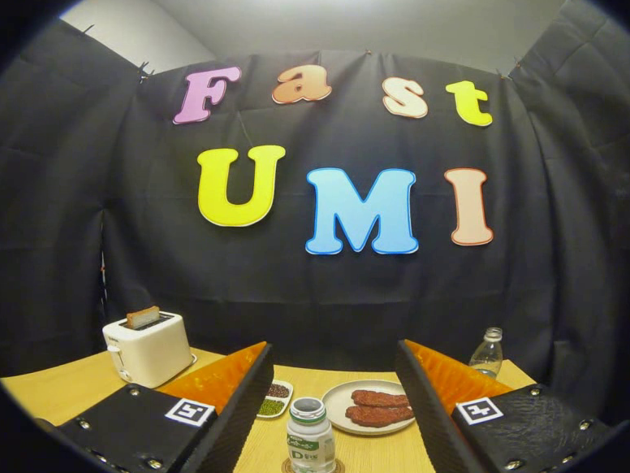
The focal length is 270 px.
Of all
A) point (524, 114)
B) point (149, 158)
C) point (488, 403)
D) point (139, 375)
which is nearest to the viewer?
point (488, 403)

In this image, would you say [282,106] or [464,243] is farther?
[282,106]

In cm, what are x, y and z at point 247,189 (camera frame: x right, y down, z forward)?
(-24.4, -19.1, 92.0)

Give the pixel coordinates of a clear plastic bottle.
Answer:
(487, 352)

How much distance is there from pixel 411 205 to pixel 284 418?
0.779m

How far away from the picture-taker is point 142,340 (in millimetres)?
450

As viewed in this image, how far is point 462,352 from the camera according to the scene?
0.740 meters

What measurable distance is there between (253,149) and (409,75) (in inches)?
29.69

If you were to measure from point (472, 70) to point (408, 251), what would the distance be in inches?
41.60

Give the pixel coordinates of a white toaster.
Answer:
[147,346]

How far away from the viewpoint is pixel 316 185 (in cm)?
87.4

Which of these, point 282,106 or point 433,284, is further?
point 282,106

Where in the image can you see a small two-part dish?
(275, 399)

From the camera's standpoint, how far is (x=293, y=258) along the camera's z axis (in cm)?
86.3

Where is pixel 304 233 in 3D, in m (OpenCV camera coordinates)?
(-0.033, -0.011, 0.866)

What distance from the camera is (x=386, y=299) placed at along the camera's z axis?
2.638 feet

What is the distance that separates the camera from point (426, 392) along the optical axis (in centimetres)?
8.1

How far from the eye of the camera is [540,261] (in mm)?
686

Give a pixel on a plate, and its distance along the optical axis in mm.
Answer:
[337, 408], 436 mm

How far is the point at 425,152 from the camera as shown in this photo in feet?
2.757

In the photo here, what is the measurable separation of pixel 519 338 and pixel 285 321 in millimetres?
849

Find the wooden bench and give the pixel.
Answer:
(380, 466)
